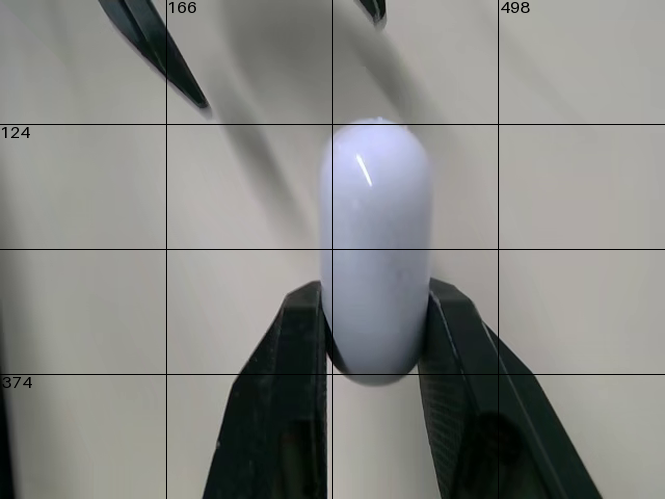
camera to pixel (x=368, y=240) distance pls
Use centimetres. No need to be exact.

7

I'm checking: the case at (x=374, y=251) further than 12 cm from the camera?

No.

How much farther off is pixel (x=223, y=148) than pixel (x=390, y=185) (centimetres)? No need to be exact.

15

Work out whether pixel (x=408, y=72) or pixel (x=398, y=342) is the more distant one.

pixel (x=408, y=72)

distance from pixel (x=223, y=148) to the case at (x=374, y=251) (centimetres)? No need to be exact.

17

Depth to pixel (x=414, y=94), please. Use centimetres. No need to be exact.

22

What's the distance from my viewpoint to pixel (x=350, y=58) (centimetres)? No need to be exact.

23

